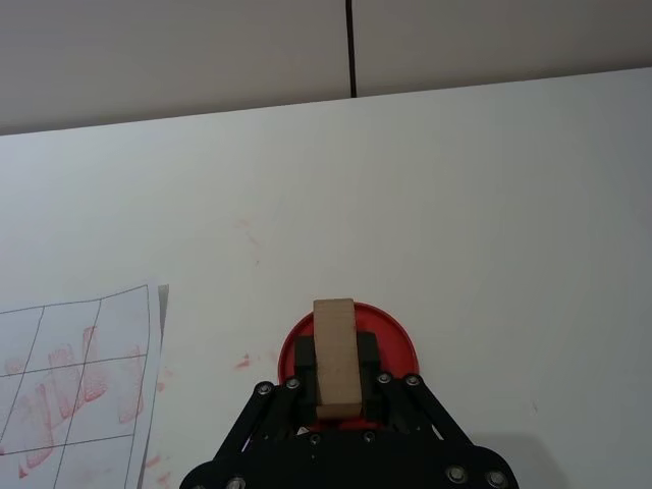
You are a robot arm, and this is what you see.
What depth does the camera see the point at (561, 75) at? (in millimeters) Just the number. 323
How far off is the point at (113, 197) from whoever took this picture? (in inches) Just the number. 10.5
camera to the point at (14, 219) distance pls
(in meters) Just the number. 0.261
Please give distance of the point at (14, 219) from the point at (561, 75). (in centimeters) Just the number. 41.9
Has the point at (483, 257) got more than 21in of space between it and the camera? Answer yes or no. no
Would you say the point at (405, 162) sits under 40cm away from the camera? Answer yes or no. yes
